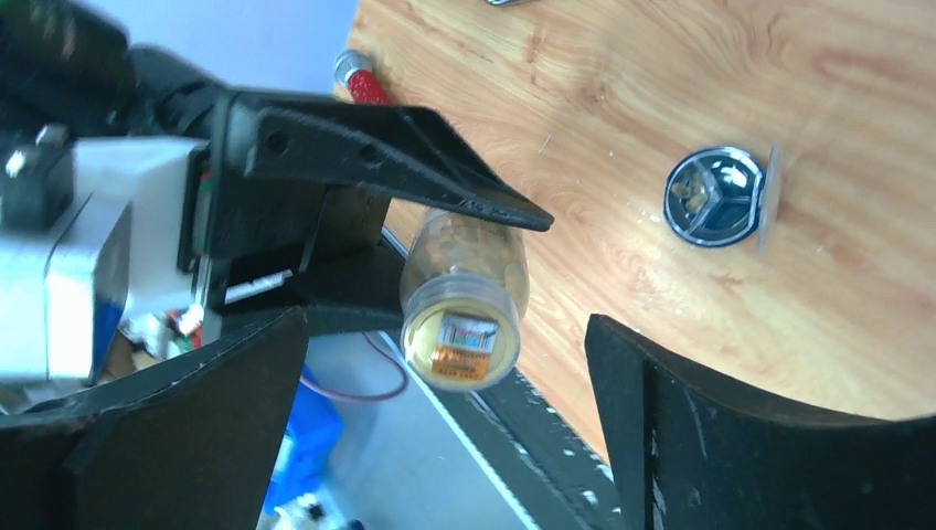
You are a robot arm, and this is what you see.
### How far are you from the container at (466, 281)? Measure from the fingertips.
0.6 inches

